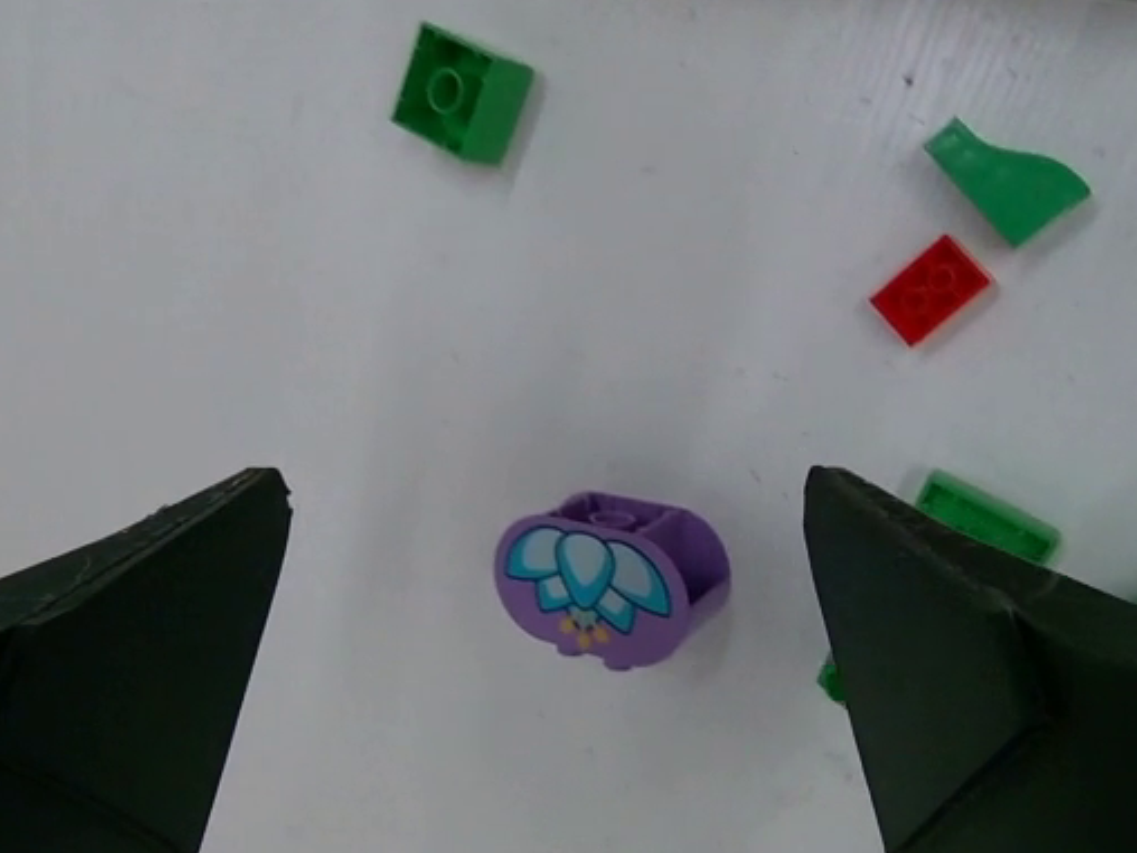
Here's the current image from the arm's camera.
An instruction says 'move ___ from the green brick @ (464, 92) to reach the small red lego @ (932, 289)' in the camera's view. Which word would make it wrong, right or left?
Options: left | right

left

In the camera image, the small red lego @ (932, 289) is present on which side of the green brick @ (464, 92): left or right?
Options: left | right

right

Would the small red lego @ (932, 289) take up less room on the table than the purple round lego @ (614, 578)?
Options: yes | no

yes

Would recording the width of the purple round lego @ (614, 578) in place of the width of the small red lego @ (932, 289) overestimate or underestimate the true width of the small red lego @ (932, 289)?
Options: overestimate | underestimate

overestimate

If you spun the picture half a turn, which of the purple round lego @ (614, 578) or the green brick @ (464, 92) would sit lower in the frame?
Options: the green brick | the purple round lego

the green brick

